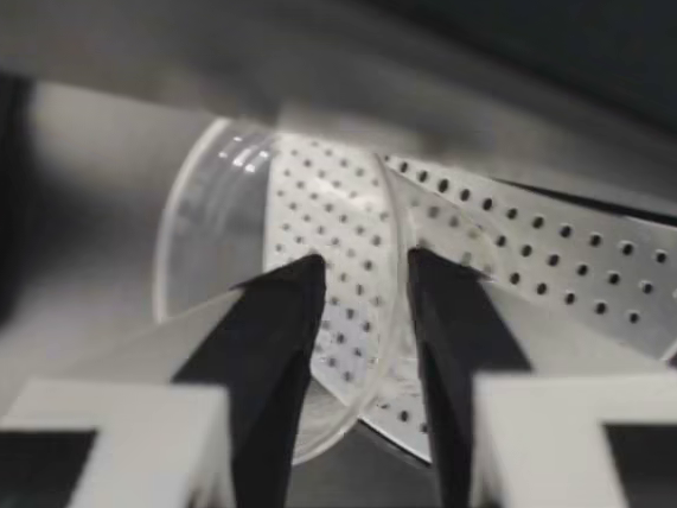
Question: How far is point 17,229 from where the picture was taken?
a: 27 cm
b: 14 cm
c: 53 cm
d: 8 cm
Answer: c

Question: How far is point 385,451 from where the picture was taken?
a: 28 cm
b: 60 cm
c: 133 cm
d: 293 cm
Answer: a

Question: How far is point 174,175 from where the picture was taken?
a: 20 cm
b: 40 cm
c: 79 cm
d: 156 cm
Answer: b

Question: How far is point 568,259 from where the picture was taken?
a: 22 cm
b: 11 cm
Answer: a

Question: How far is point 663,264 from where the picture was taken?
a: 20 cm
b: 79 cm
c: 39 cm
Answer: a

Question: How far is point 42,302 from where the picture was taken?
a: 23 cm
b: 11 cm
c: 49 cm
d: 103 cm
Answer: c

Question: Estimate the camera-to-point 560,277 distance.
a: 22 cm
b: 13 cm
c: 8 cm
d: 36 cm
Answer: a

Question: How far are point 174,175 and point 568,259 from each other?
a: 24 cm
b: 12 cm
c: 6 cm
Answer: a

